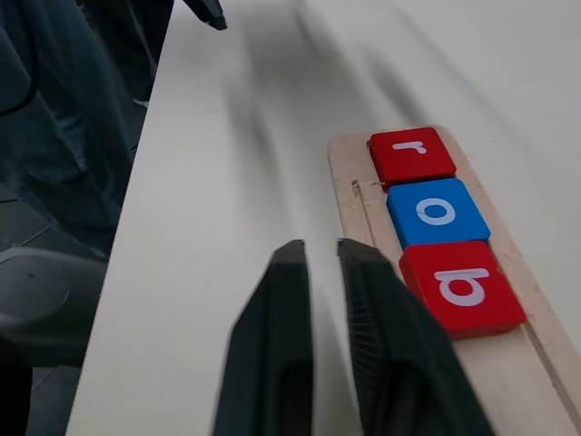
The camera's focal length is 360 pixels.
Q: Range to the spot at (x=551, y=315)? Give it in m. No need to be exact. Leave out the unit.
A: 0.11
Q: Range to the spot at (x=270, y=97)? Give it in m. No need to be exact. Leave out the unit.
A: 0.21
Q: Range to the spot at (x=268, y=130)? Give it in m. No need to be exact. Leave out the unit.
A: 0.19
